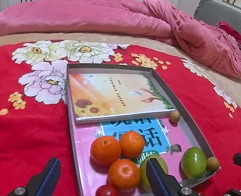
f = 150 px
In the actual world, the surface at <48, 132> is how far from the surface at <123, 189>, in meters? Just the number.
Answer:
0.139
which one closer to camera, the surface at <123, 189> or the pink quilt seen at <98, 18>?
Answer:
surface at <123, 189>
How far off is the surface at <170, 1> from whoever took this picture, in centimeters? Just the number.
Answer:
244.2
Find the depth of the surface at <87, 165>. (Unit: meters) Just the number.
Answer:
0.189
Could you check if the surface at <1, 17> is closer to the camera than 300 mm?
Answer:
Nope.
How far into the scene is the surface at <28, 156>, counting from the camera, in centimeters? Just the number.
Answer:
17.9
